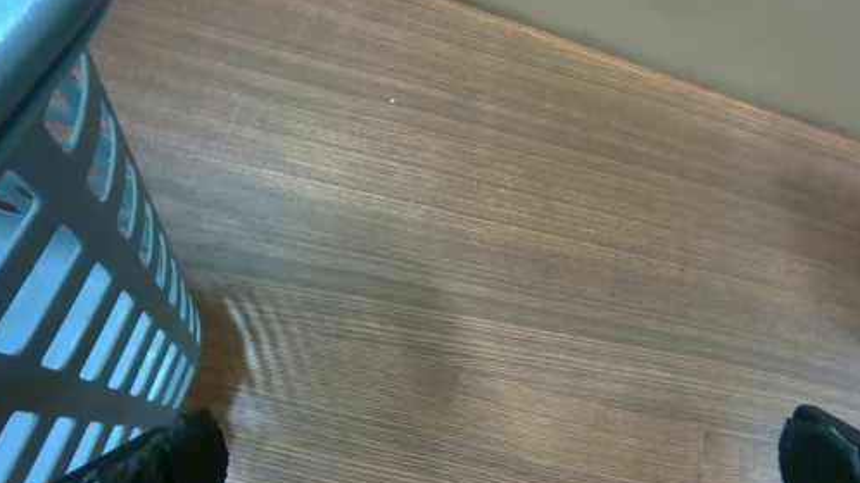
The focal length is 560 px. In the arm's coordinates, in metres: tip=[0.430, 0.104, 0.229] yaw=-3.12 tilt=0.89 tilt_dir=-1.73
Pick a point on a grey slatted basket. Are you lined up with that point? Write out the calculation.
Grey slatted basket: at (76, 323)
Where the gripper would land if it went straight down: (407, 470)
Offset right in the picture ≈ -0.099 m
Offset up in the picture ≈ 0.028 m
Picture right, in the arm's axes = (cos(yaw), sin(yaw)) = (cos(-3.12), sin(-3.12)) = (-1.000, -0.022)
Picture up, in the arm's axes = (-sin(yaw), cos(yaw)) = (0.022, -1.000)
Move = offset right × picture right + offset up × picture up = -0.099 × (-1.000, -0.022) + 0.028 × (0.022, -1.000) = (0.100, -0.026) m
Target = tip + move = (0.430, 0.104) + (0.100, -0.026) = (0.530, 0.078) m
Distance to move = √(0.100² + (-0.026)²) = 0.103 m
Lined up (within 0.02 m)? 0.103 ≥ 0.02, so no
